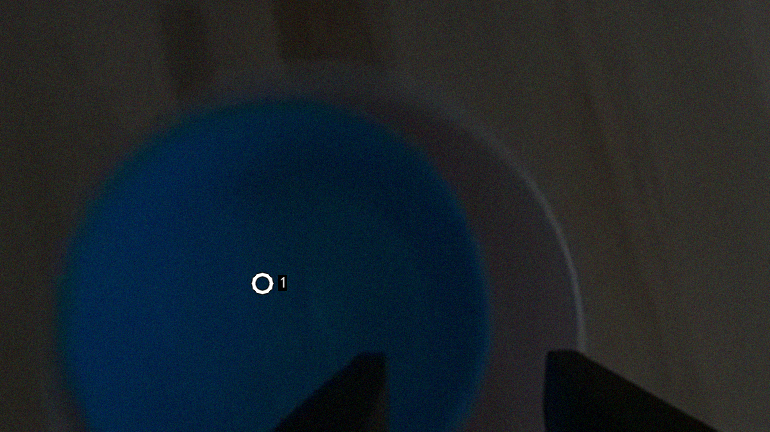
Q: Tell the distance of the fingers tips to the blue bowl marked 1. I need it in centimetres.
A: roughly 15.0 centimeters
